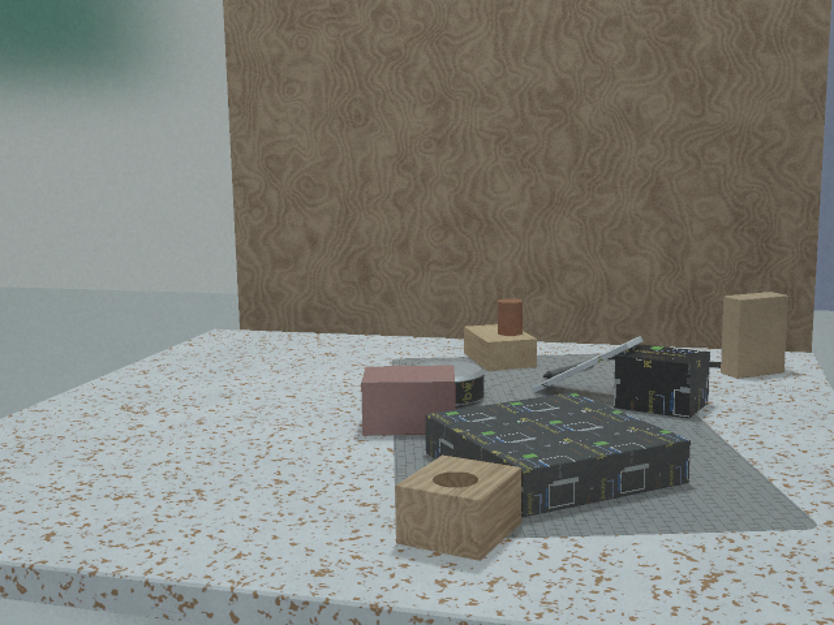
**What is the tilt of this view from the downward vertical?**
80°

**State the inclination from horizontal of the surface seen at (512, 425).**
0°

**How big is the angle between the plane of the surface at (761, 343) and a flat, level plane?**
90°

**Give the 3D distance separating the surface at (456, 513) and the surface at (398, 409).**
28.9 cm

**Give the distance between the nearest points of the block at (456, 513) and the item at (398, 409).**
19.4 cm

